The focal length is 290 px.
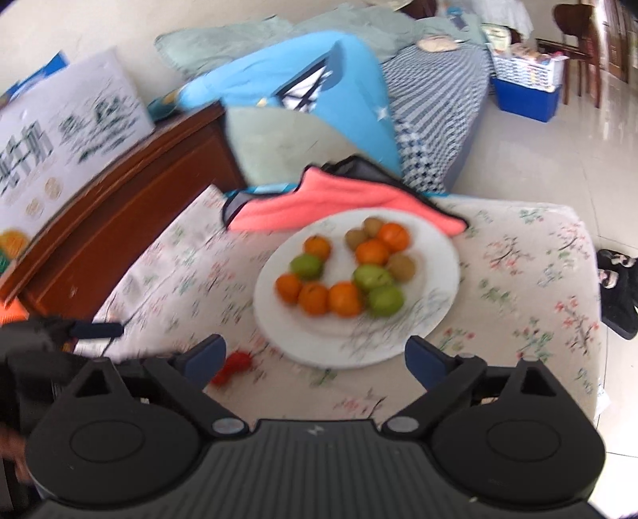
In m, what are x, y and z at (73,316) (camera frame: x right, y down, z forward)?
(-0.368, 0.073, 0.338)

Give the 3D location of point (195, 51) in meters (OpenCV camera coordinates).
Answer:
(-0.332, -0.606, 0.615)

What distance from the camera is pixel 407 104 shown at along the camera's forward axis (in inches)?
20.16

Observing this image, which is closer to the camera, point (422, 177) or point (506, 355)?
point (506, 355)

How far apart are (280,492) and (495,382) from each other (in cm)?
6.9

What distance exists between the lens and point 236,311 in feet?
1.031

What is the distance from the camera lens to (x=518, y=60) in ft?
3.118

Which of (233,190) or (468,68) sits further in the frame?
(468,68)

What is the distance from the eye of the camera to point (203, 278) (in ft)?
1.240

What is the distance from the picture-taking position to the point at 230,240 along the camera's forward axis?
0.429 meters

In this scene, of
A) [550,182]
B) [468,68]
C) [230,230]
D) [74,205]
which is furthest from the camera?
[468,68]

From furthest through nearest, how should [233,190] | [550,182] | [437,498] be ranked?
[550,182] > [233,190] > [437,498]

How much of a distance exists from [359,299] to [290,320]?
7.0 centimetres

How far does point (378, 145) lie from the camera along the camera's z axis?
1.259ft

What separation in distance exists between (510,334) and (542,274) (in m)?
0.082

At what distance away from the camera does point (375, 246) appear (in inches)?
11.10

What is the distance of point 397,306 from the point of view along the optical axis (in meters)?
0.237

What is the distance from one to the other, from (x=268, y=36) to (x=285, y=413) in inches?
42.57

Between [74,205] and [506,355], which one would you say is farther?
[74,205]

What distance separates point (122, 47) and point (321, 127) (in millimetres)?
698

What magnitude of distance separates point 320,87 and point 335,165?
11.5 cm

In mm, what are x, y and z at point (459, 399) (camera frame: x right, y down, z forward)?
(38, 34, 65)

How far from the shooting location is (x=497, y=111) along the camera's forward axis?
4.185ft
